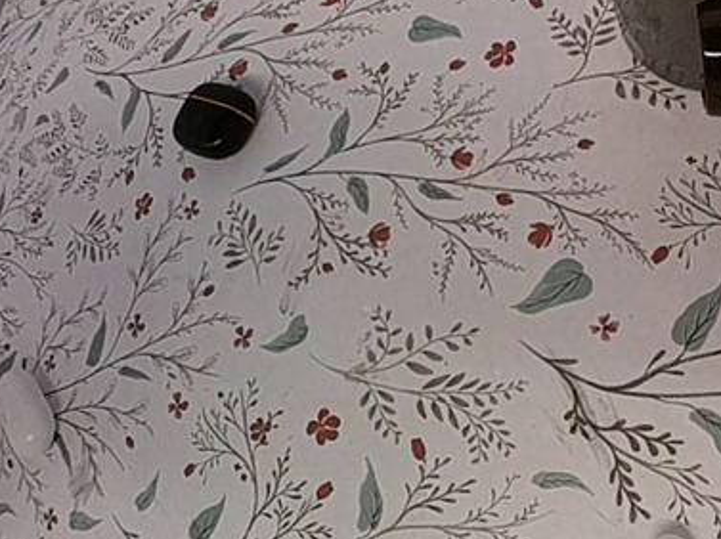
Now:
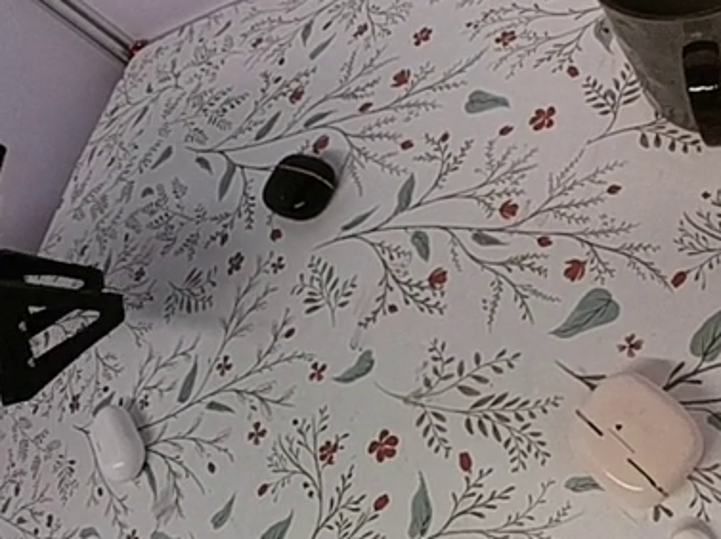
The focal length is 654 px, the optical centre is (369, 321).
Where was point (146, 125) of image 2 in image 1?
[39, 42]
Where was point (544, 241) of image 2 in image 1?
[503, 199]
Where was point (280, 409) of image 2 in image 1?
[202, 379]
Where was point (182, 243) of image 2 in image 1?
[83, 180]
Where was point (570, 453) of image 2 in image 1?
[538, 445]
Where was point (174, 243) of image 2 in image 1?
[74, 180]
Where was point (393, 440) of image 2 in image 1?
[334, 421]
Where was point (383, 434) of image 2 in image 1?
[323, 414]
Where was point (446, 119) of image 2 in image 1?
[386, 47]
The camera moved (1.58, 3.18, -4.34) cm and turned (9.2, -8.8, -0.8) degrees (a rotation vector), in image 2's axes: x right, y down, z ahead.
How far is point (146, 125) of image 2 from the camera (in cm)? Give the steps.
Match in image 1: (39, 42)
Lens distortion: too large to triangulate
Estimated depth ≈ 65.8 cm
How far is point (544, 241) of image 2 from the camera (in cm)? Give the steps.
Match in image 1: (503, 199)
Lens distortion: small
Without the rotation = (503, 199) rotated by (-9.2, 8.8, 0.8) degrees = (610, 305)
Shift in x = 610 − 544 = 66 px
Pixels from centre = 610 − 369 = 241 px
Depth = (focal length × move right − pixels from centre × move ahead) ÷ shift = (654 × 1.58 − 241 × (-4.34)) ÷ 66 = (1033.32 − (-1045.94)) ÷ 66 = 2079.26 ÷ 66 = 31.5 cm
